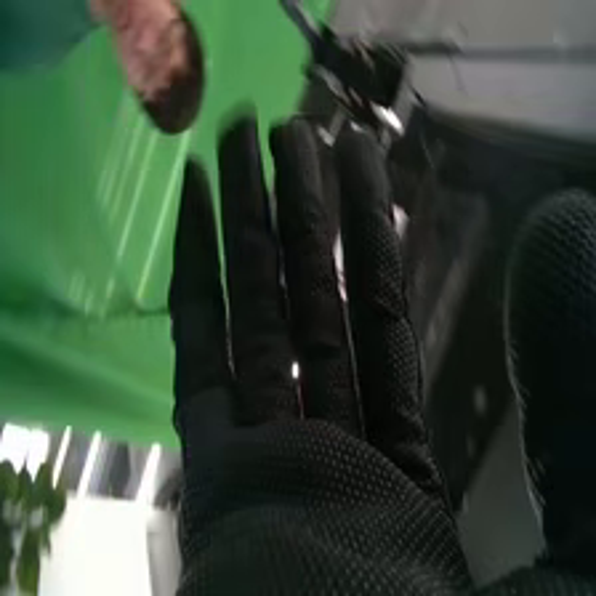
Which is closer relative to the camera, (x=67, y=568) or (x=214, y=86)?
(x=214, y=86)

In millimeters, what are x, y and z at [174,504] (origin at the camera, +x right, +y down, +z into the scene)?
(-1577, 1458, 3720)

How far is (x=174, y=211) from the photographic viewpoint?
47.98 inches

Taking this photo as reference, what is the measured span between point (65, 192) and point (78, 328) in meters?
0.309

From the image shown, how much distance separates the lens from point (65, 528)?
2777mm

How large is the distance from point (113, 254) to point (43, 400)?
1.287ft

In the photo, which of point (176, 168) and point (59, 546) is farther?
point (59, 546)

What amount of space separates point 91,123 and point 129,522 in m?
3.009

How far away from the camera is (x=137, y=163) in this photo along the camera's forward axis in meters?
1.110

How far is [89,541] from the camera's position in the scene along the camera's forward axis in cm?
281.7

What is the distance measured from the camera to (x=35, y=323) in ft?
3.527

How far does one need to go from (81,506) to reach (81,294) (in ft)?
8.588

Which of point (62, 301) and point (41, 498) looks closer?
point (62, 301)

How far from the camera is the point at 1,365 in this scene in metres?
1.037

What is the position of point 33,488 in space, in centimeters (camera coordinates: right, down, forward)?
(-199.3, 80.5, 222.0)

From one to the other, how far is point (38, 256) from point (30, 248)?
0.026 metres

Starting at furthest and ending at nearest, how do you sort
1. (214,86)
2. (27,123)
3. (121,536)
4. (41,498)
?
(121,536) > (41,498) > (214,86) > (27,123)

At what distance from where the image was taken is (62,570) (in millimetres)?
2521

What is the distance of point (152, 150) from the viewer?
112.6 cm

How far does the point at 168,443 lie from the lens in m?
1.460

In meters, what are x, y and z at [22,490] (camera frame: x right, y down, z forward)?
(-2.031, 0.800, 2.178)

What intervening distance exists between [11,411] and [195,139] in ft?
2.791

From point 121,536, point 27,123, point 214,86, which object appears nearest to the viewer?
point 27,123
